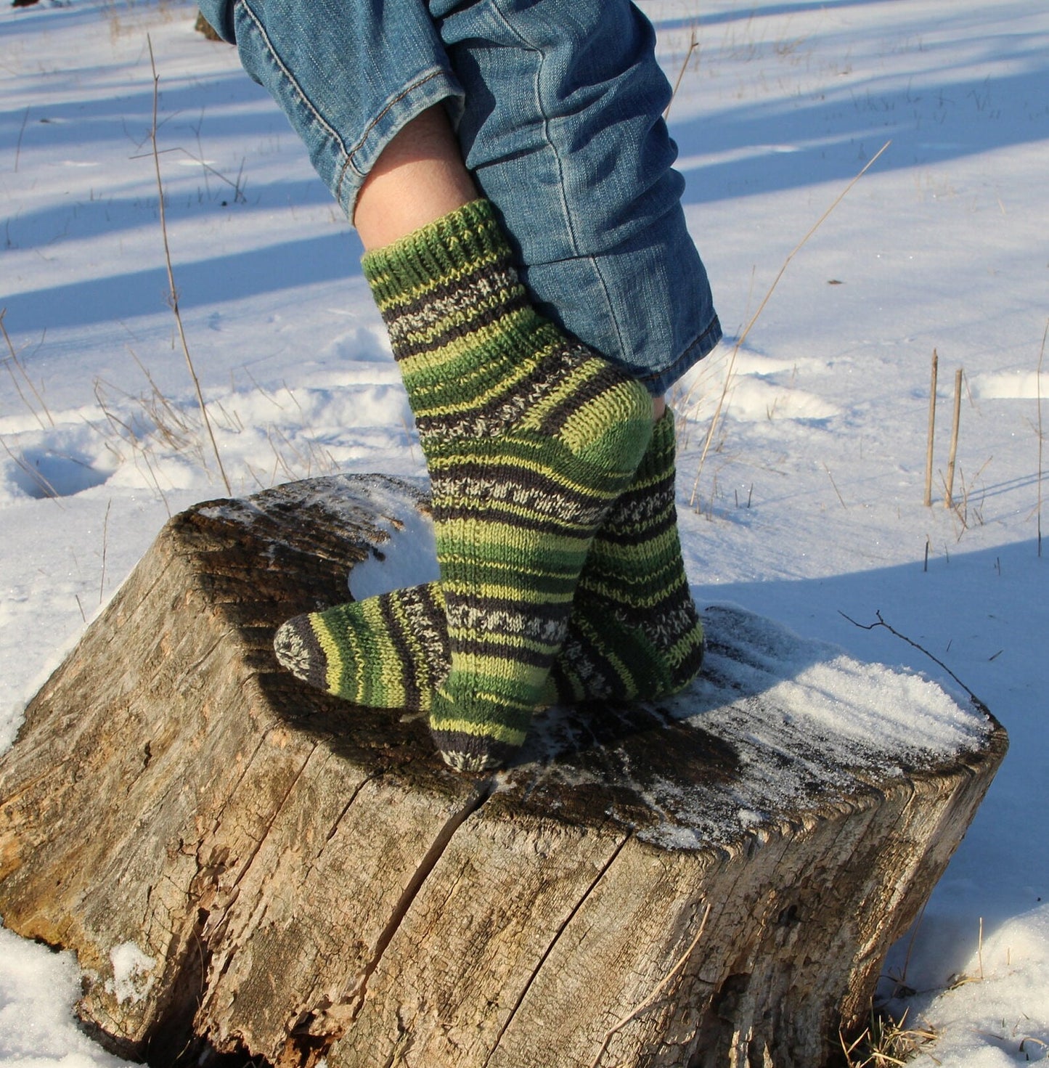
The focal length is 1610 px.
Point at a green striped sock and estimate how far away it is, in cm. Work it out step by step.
Location: (500, 466)
Endpoints: (478, 201), (517, 748)
Apparent span = sqrt((517 - 478)^2 + (748 - 201)^2) = 548 px
Real span ≈ 32.5 cm
Depth = focal length * real span / apparent span = 1610 * 32.5 / 548 = 95.5 cm
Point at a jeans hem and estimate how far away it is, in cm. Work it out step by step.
Location: (389, 129)
Endpoints: (335, 199), (446, 70)
Apparent span = sqrt((446 - 335)^2 + (199 - 70)^2) = 170 px
Real span ≈ 9.4 cm
Depth = focal length * real span / apparent span = 1610 * 9.4 / 170 = 89.0 cm
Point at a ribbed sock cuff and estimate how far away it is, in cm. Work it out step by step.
Location: (436, 253)
Endpoints: (369, 283), (499, 226)
Apparent span = sqrt((499 - 369)^2 + (283 - 226)^2) = 142 px
Real span ≈ 8.1 cm
Depth = focal length * real span / apparent span = 1610 * 8.1 / 142 = 91.8 cm
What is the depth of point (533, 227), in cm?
92.5
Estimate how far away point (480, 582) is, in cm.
96.5
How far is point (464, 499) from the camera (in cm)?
97.1
